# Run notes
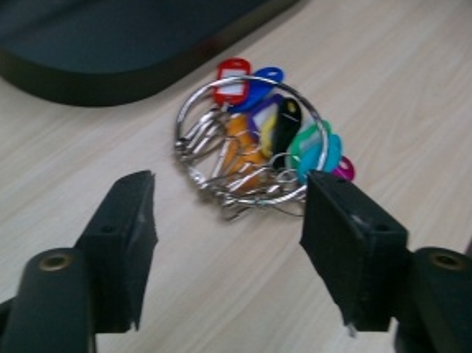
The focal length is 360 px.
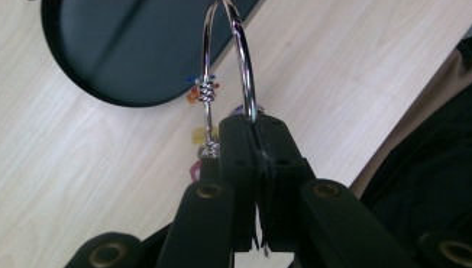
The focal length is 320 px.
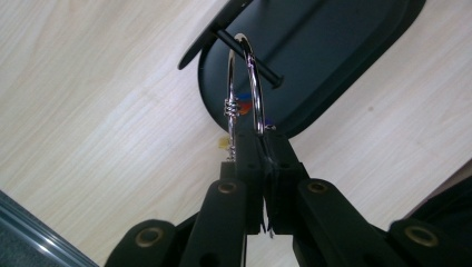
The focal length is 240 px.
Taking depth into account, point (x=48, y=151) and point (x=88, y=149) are 5 centimeters apart.
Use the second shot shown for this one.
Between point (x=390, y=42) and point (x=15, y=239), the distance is 43 centimeters.
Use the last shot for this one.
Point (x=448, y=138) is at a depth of 32 centimeters.
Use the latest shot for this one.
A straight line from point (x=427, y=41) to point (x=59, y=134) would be 47 centimeters long.
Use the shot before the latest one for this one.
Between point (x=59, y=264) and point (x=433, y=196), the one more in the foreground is point (x=59, y=264).
